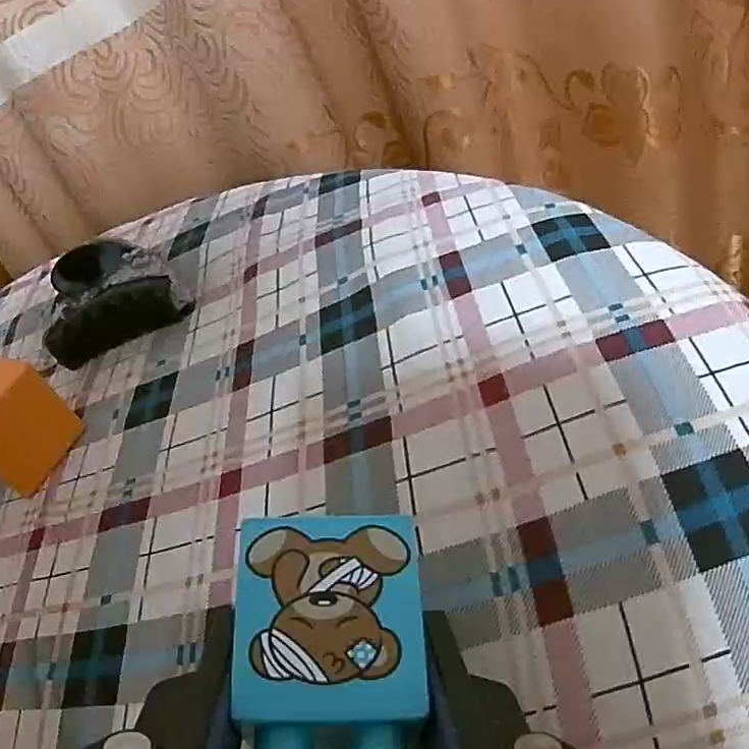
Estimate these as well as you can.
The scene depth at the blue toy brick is 4.0 inches.
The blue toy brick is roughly 1.3 inches across.
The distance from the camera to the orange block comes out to 8.4 inches.
